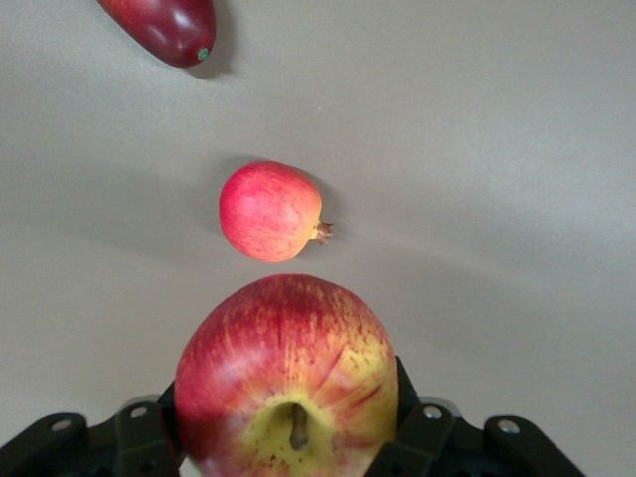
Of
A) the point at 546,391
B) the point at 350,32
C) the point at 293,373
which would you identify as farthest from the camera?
the point at 546,391

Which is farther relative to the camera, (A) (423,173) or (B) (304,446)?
(A) (423,173)

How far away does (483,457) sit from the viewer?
10.2cm

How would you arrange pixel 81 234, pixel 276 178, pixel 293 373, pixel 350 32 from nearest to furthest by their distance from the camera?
pixel 293 373 → pixel 276 178 → pixel 350 32 → pixel 81 234

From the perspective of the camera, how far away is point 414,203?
1.092 feet

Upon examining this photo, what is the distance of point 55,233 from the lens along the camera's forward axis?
345 millimetres

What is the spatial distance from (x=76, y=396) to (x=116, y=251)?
166 millimetres

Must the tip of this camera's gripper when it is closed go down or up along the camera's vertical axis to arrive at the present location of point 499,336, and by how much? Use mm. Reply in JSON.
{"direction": "down", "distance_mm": 27}

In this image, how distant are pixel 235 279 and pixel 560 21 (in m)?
0.340

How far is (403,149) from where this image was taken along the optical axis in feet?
1.056

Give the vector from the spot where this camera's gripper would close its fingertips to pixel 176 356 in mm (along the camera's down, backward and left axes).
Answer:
(49, -211, 131)

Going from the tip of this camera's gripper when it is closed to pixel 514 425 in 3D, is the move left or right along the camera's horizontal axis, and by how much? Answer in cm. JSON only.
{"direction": "right", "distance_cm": 6.3}

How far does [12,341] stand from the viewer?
0.374 meters

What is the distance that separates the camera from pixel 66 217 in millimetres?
341

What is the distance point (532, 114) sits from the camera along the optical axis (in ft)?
1.027

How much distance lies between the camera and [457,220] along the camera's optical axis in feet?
1.104

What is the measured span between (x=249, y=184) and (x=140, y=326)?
201mm

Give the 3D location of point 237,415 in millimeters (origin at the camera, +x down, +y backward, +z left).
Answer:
(48, -107, 24)

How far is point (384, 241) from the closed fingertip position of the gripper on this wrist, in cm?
20.0

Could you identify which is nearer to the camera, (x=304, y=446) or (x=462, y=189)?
(x=304, y=446)

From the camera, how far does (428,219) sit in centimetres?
33.6

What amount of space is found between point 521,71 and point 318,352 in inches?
11.97

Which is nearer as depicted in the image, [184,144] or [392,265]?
[184,144]

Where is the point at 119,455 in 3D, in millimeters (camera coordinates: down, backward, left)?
(49, -88, 46)

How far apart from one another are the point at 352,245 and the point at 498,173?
5.46 inches

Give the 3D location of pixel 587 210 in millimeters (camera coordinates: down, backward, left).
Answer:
(-28, -333, -232)

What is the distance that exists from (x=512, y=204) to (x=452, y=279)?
0.273 feet
